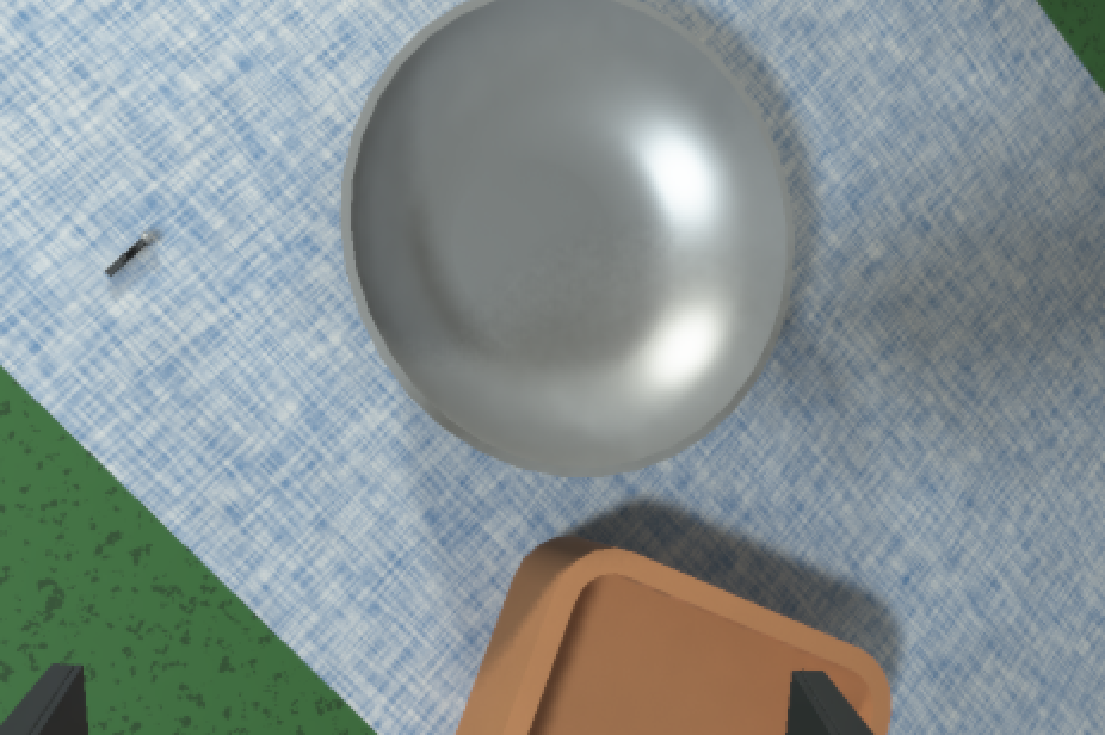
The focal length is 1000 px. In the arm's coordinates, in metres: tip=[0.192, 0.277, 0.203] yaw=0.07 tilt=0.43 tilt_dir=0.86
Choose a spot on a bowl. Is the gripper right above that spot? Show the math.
Bowl: pixel (566, 230)
Where the gripper would land: (278, 569)
Gap right in the image: about 0.095 m
Gap up in the image: about 0.112 m
Image right, in the arm's axes = (cos(yaw), sin(yaw)) = (cos(0.07), sin(0.07)) = (0.998, 0.070)
Image up, in the arm's axes = (-sin(yaw), cos(yaw)) = (-0.070, 0.998)
Move = gap right * image right + gap up * image up = 0.095 * (0.998, 0.070) + 0.112 * (-0.070, 0.998) = (0.087, 0.118) m
Target = tip + move = (0.192, 0.277) + (0.087, 0.118) = (0.279, 0.395) m
Distance to move = sqrt(0.087^2 + 0.118^2) = 0.147 m
Lined up (within 0.02 m)? 0.147 >= 0.02, so no
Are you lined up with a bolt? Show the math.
Bolt: pixel (130, 254)
Where the gripper would land: (278, 569)
Gap right in the image: about -0.048 m
Gap up in the image: about 0.095 m
Image right, in the arm's axes = (cos(yaw), sin(yaw)) = (cos(0.07), sin(0.07)) = (0.998, 0.070)
Image up, in the arm's axes = (-sin(yaw), cos(yaw)) = (-0.070, 0.998)
Move = gap right * image right + gap up * image up = -0.048 * (0.998, 0.070) + 0.095 * (-0.070, 0.998) = (-0.055, 0.091) m
Target = tip + move = (0.192, 0.277) + (-0.055, 0.091) = (0.137, 0.368) m
Distance to move = sqrt((-0.055)^2 + 0.091^2) = 0.106 m
Lined up (within 0.02 m)? 0.106 >= 0.02, so no
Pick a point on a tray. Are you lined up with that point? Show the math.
Tray: pixel (645, 666)
Where the gripper would land: (278, 569)
Gap right in the image: about 0.125 m
Gap up in the image: about -0.037 m
Image right, in the arm's axes = (cos(yaw), sin(yaw)) = (cos(0.07), sin(0.07)) = (0.998, 0.070)
Image up, in the arm's axes = (-sin(yaw), cos(yaw)) = (-0.070, 0.998)
Move = gap right * image right + gap up * image up = 0.125 * (0.998, 0.070) + (-0.037) * (-0.070, 0.998) = (0.127, -0.028) m
Target = tip + move = (0.192, 0.277) + (0.127, -0.028) = (0.319, 0.249) m
Distance to move = sqrt(0.127^2 + (-0.028)^2) = 0.130 m
Lined up (within 0.02 m)? 0.130 >= 0.02, so no
